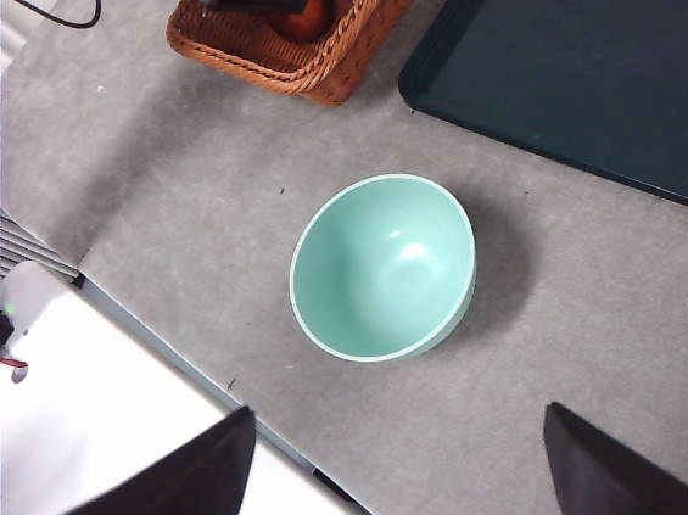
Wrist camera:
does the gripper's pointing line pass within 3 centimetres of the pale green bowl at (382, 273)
No
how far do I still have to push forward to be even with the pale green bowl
26.1 centimetres
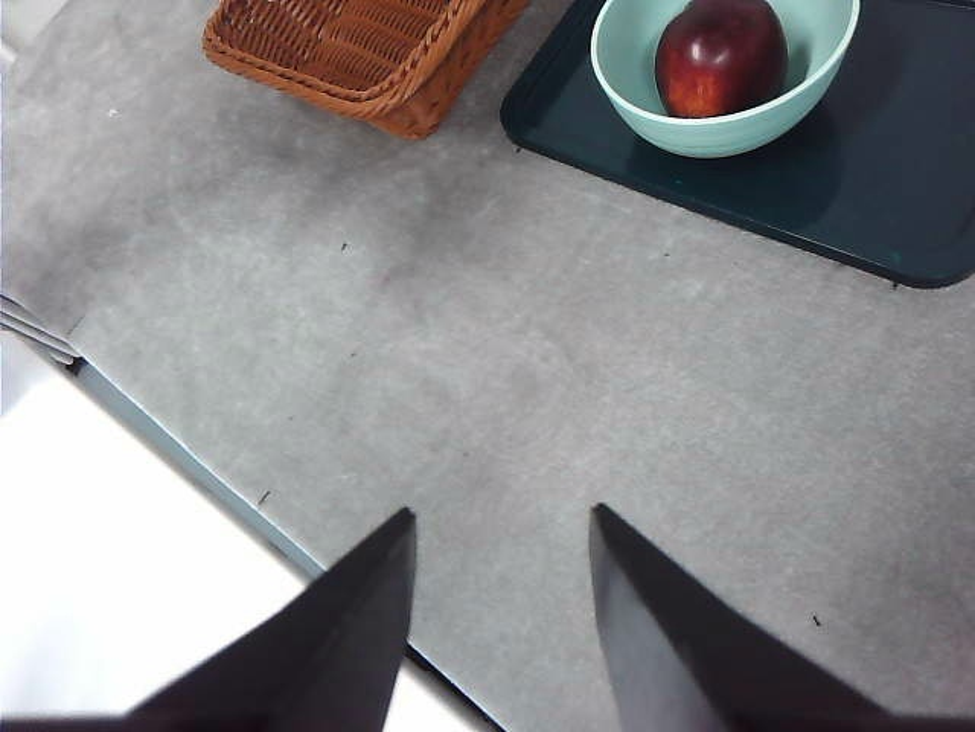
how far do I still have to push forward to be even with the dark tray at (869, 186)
22.8 centimetres
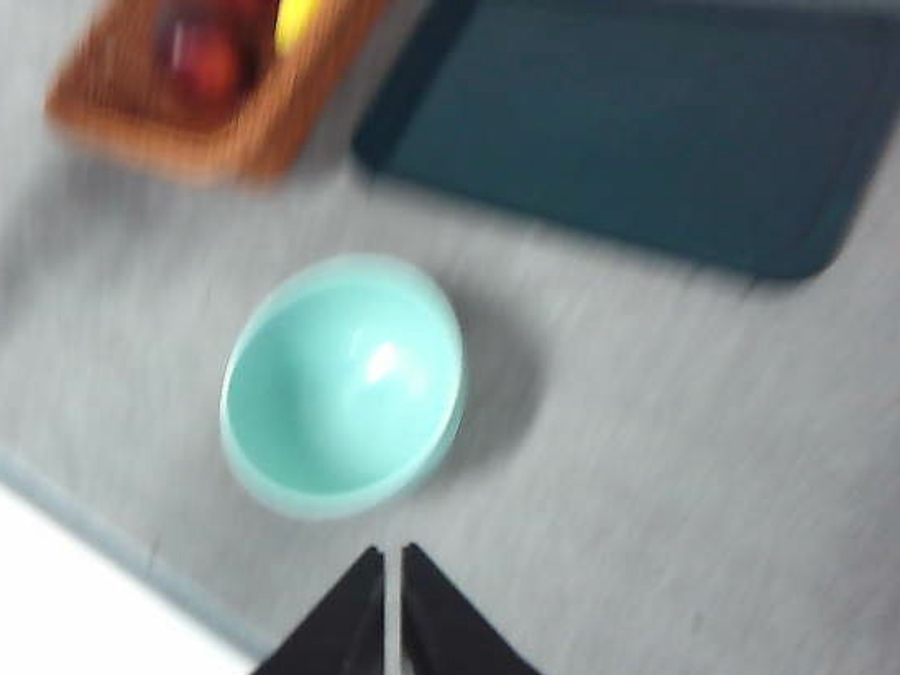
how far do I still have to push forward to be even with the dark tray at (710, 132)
28.0 centimetres
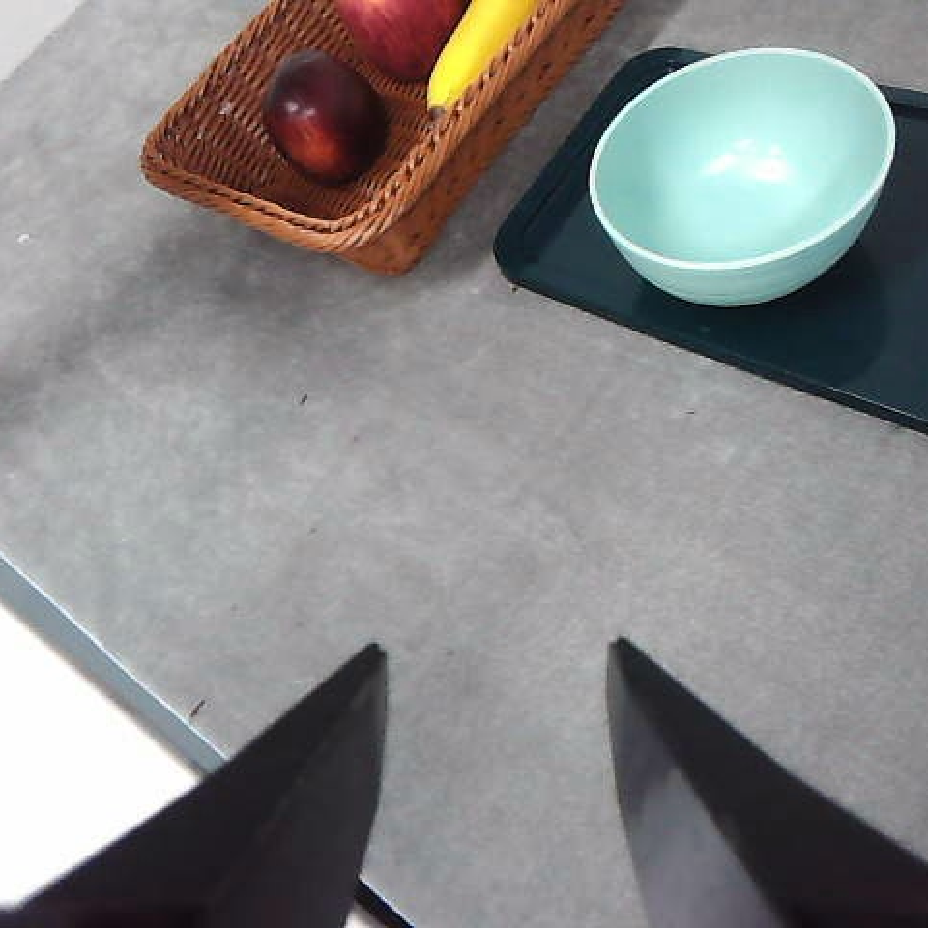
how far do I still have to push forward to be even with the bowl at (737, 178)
32.4 centimetres
